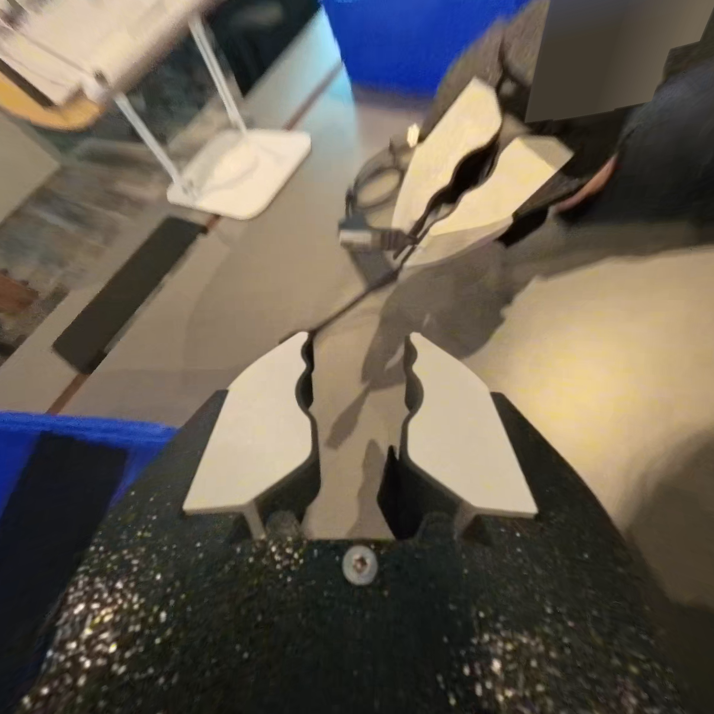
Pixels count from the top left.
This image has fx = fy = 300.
How far away does the flat black strip at (127, 286) sit from the point where this was shot, in centimetres? No need to be exact. Say it as you would aloud.
Answer:
forty-three centimetres
Determine whether the plug at (357, 236) is located at a distance greater than 20 centimetres from the camera. (Y/N)
Answer:
N
Please report the distance between the lens and the point at (145, 44). In centimetres, please. No need to be exact. Say it as you would aloud.
Answer:
thirty-one centimetres
depth check: the point at (514, 460) vs the point at (306, 530), which is farther
Answer:
the point at (306, 530)
Estimate depth: the point at (638, 180). In centimetres, please. No need to be exact. Say it as you would aloud.
Answer:
twenty-four centimetres
depth from camera for the point at (204, 542)
In centimetres, please. No need to be exact. Say it as you would aloud.
Answer:
six centimetres
i need the depth for the point at (55, 438)
In centimetres, please. No need to be exact. Say it as you would aloud.
Answer:
twenty-four centimetres
